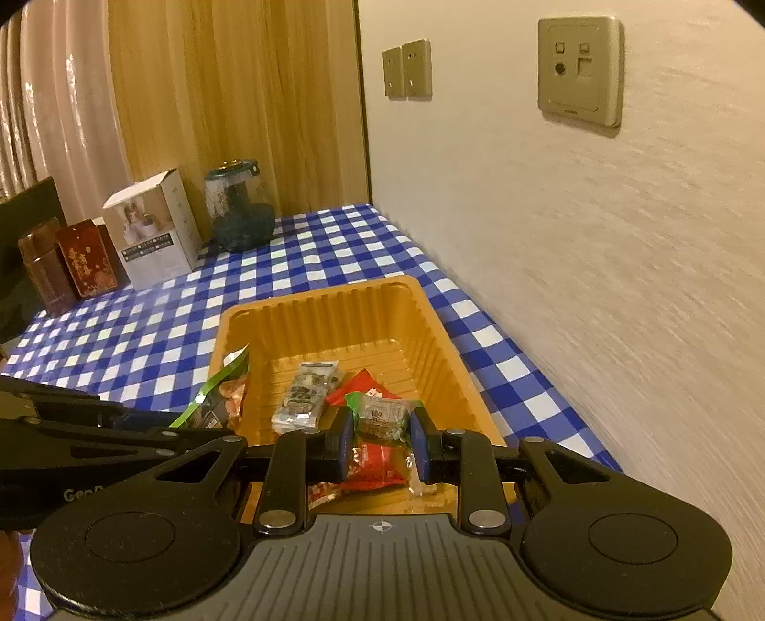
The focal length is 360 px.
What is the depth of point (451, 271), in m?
0.50
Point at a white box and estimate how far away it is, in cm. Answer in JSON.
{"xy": [153, 234], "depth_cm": 52.2}
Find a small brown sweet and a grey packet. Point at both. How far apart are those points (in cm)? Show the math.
Small brown sweet: at (383, 421), depth: about 14.1 cm
Grey packet: at (306, 394), depth: about 31.6 cm
Gap in the image plane: about 7.1 cm
Depth gap = 31.6 - 14.1 = 17.5 cm
Total distance = sqrt(gap in the image plane^2 + depth gap^2) = sqrt(7.1^2 + 17.5^2) = 18.9 cm
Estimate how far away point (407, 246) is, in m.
0.58
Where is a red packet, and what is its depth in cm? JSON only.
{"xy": [378, 471], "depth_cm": 24.9}
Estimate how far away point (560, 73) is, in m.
0.19
